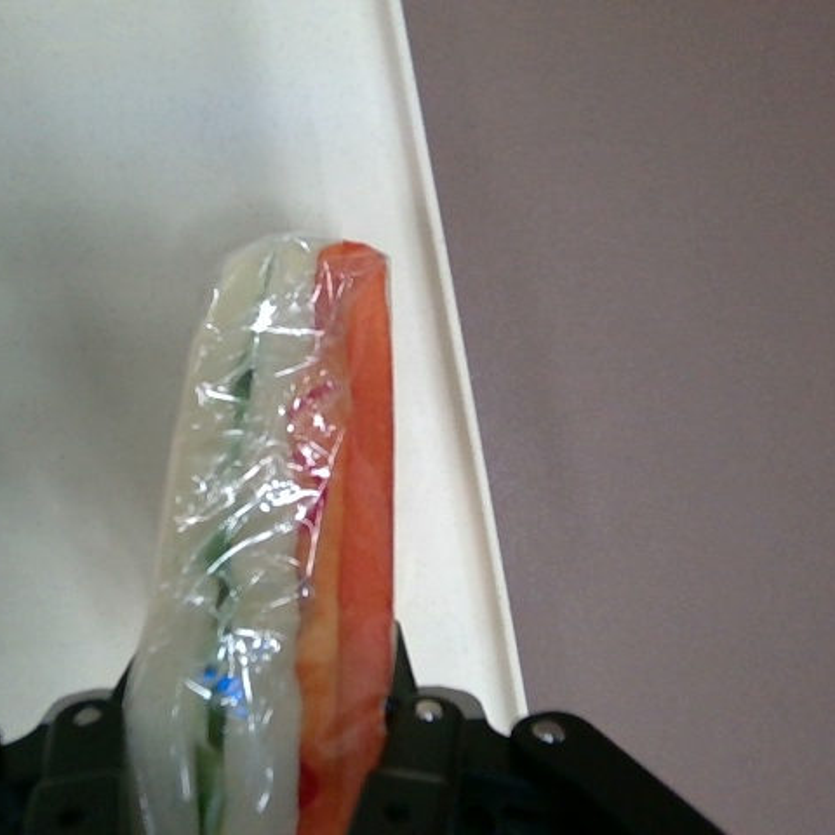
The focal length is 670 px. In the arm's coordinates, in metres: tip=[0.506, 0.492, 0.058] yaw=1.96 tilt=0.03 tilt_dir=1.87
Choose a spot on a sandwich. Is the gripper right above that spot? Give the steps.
Sandwich: pixel (280, 540)
Spot straight below the gripper: (280, 648)
Offset right in the picture ≈ 0.002 m
Offset up in the picture ≈ 0.037 m
Picture right, in the arm's axes = (cos(yaw), sin(yaw)) = (cos(1.96), sin(1.96)) = (-0.379, 0.925)
Picture up, in the arm's axes = (-sin(yaw), cos(yaw)) = (-0.925, -0.379)
Move = offset right × picture right + offset up × picture up = 0.002 × (-0.379, 0.925) + 0.037 × (-0.925, -0.379) = (-0.035, -0.012) m
New position = tip + move = (0.506, 0.492) + (-0.035, -0.012) = (0.471, 0.480) m
Distance to move = √((-0.035)² + (-0.012)²) = 0.037 m
Lined up (within 0.02 m)? 0.037 ≥ 0.02, so no
